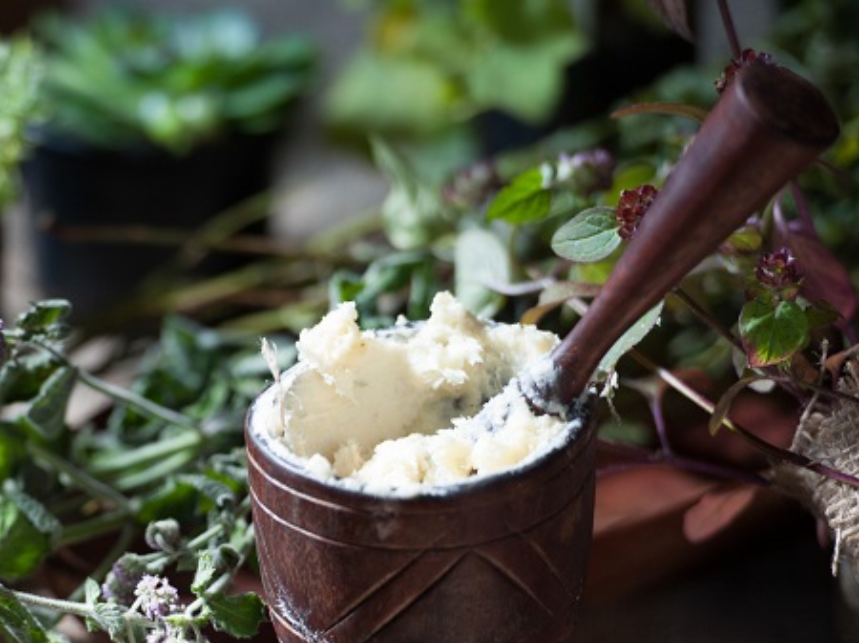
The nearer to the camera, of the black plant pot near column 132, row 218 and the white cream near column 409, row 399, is the white cream.
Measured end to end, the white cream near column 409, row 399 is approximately 8.2 cm.
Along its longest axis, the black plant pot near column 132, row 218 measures 11.1 cm.
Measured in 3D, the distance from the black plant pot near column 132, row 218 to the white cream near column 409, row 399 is 44.5 cm.
